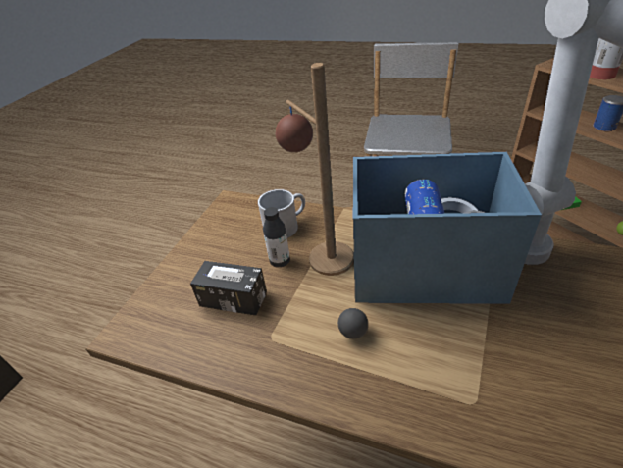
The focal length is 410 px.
distance from camera to the ball near (x=352, y=323)?
Answer:
73.4 centimeters.
how far away is the box near (x=230, y=287) from the camera in this shot
Answer:
79.8 centimeters.
distance from camera to the point at (x=124, y=388)?
Answer:
170.3 centimeters.
Guess how far the point at (x=379, y=201) is from the lens.
Answer:
90.0 centimeters.
If I drew a straight line from the box near (x=230, y=287) to the mug near (x=281, y=202), how long would it be?
Answer:
31.0 centimeters.
